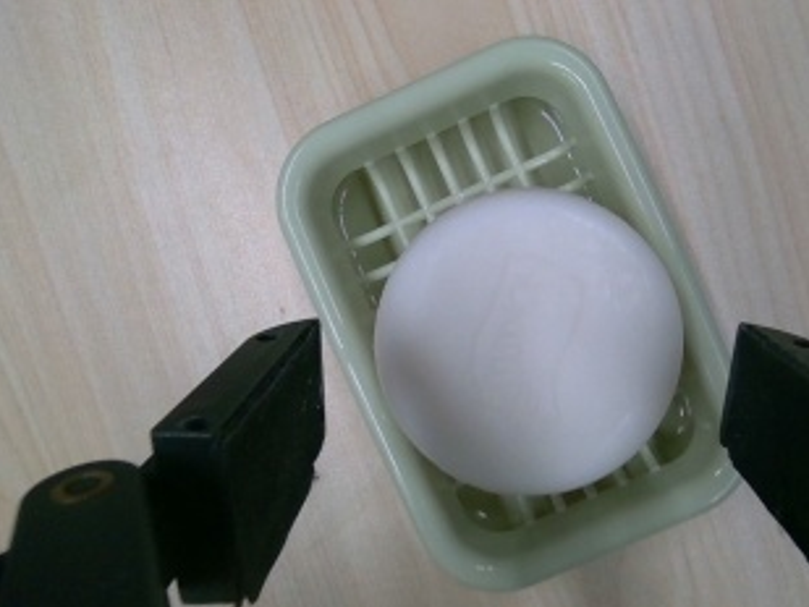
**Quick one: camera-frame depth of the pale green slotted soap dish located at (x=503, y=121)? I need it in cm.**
roughly 15.3cm

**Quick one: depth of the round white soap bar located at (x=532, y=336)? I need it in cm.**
roughly 11.4cm

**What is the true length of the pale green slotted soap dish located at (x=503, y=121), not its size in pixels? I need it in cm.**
roughly 12.1cm

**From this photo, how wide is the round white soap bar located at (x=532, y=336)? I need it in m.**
roughly 0.063m

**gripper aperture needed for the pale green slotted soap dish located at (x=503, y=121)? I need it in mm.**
roughly 84mm

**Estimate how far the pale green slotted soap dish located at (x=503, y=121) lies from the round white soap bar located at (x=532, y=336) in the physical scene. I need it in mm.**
roughly 68mm

